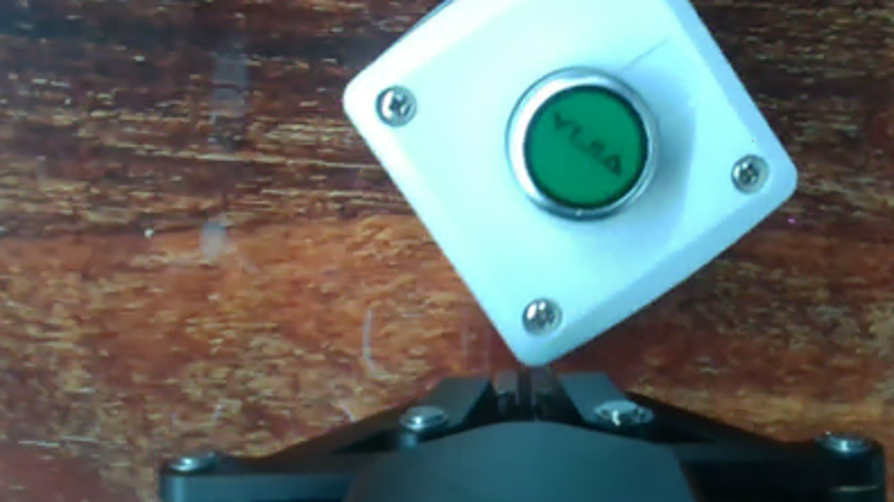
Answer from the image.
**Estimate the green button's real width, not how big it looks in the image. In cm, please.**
It measures about 2.4 cm.

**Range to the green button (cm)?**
The green button sits about 19.4 cm away.

